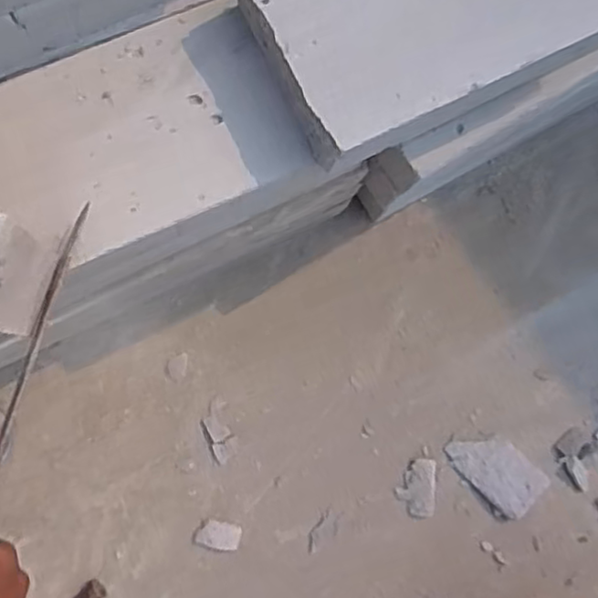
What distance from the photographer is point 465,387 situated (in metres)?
1.025

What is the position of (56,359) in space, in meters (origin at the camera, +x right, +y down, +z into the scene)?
(-0.344, 0.084, 0.953)

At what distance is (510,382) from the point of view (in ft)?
3.395

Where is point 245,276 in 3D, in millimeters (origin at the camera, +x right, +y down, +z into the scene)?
(-80, -36, 997)

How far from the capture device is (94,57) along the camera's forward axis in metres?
0.634

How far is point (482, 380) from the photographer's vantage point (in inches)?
40.52

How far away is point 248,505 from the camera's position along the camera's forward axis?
971 mm

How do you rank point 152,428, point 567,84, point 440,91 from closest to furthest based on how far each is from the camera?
1. point 440,91
2. point 567,84
3. point 152,428

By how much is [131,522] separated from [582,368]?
2.223 ft

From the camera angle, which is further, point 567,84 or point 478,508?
point 478,508

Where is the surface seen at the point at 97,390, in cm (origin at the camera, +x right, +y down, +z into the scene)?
(-28.6, 12.7, 96.2)

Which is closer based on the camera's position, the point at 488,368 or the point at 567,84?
the point at 567,84

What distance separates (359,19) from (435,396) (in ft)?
1.934

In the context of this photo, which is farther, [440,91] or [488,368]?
[488,368]

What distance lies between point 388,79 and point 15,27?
33.8 centimetres

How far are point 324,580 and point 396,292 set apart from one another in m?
0.403

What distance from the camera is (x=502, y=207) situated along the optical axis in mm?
1059

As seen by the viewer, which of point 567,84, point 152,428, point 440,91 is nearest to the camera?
point 440,91

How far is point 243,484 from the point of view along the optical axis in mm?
974

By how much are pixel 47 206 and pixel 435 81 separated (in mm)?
369

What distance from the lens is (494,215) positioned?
1058 mm

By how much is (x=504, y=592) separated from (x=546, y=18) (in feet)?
2.461

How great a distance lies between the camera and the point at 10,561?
1.570 feet
